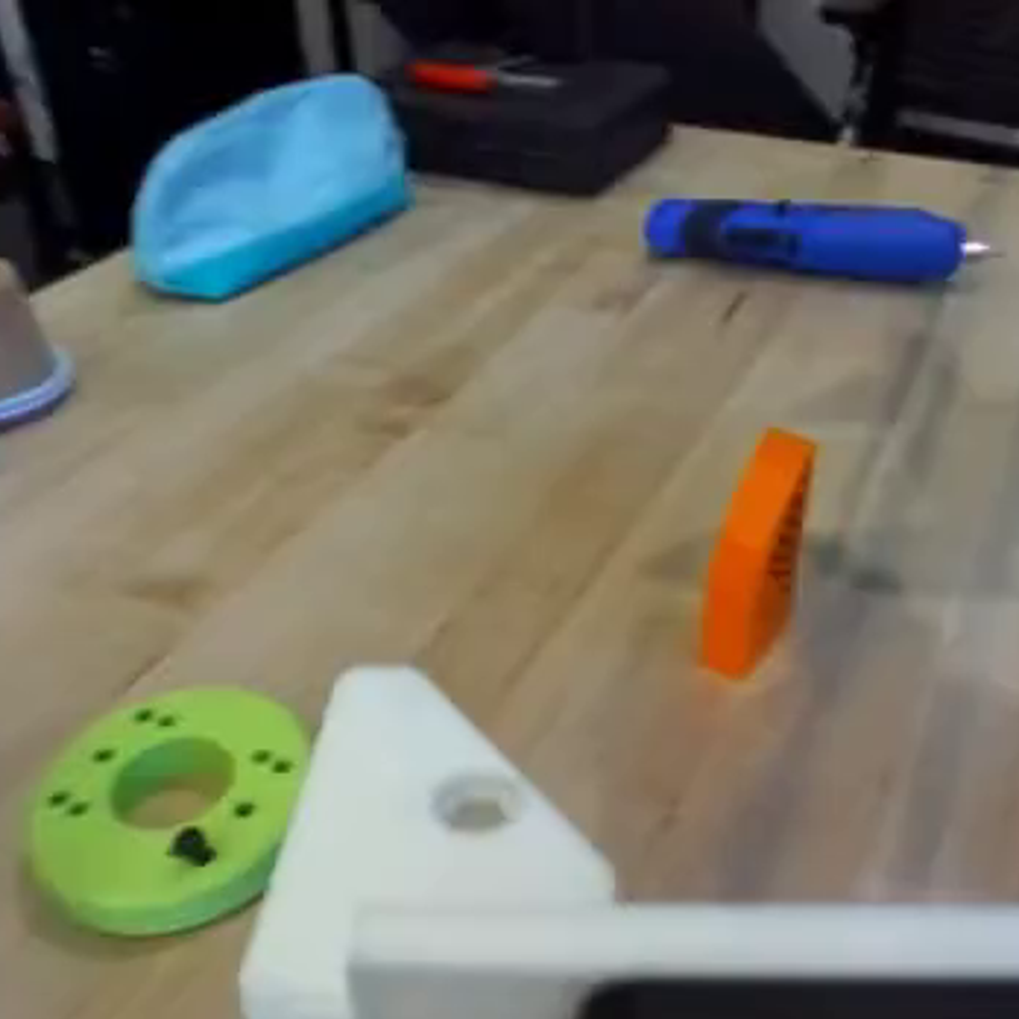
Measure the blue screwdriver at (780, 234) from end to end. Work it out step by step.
Real size ≈ 23.3 cm
Edge pixels: (645, 223), (987, 252)
Size in the image = sqrt((987 - 645)^2 + (252 - 223)^2) = 343 px
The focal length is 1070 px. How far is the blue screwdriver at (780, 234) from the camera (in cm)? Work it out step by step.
Distance = focal length * real size / size in the image = 1070 * 23.3 / 343 = 72.7 cm
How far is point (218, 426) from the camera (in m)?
0.556
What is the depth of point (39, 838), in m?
0.326
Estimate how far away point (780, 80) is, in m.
1.921
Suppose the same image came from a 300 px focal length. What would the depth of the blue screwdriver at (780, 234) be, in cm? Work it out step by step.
Distance = focal length * real size / size in the image = 300 * 23.3 / 343 = 20.4 cm
